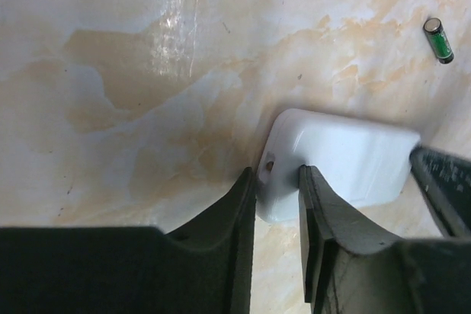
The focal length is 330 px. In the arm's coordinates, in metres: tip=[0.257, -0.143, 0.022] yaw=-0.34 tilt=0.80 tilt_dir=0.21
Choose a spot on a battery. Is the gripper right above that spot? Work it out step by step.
Battery: pixel (433, 28)
Where the gripper would land: (282, 173)
Gap right in the picture ≈ 0.121 m
Gap up in the picture ≈ 0.049 m
Picture right, in the arm's axes = (cos(yaw), sin(yaw)) = (cos(-0.34), sin(-0.34)) = (0.943, -0.333)
Picture up, in the arm's axes = (-sin(yaw), cos(yaw)) = (0.333, 0.943)
Move = gap right * picture right + gap up * picture up = 0.121 * (0.943, -0.333) + 0.049 * (0.333, 0.943) = (0.130, 0.006) m
New position = tip + move = (0.257, -0.143) + (0.130, 0.006) = (0.387, -0.137) m
Length of the move = sqrt(0.130^2 + 0.006^2) = 0.130 m
Lined up (within 0.02 m)? 0.130 >= 0.02, so no
